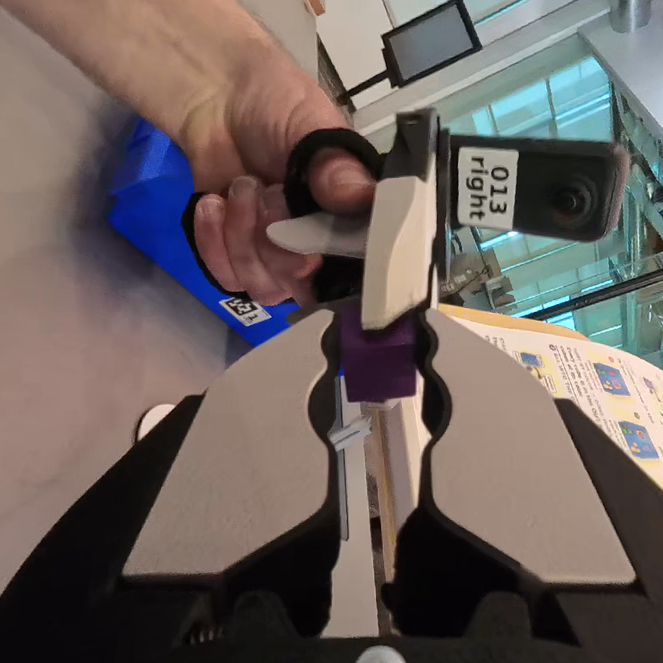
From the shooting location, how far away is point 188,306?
0.432 meters

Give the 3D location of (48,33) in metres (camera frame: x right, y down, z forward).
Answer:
(-0.124, -0.132, 0.233)

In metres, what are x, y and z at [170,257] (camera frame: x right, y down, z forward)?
(-0.126, -0.058, 0.403)

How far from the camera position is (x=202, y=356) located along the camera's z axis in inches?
16.75

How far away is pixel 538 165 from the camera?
8.40 inches

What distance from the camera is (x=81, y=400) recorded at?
1.006 ft

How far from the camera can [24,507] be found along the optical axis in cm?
25.6

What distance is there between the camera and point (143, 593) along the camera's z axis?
0.063 metres

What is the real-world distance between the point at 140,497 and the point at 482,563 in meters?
0.052

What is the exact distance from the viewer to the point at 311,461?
8.0 cm

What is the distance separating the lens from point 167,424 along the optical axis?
0.090 metres

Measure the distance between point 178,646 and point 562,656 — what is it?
43 millimetres

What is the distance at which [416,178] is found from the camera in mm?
148

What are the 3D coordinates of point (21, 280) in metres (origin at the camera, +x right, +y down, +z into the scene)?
(-0.178, -0.029, 0.301)
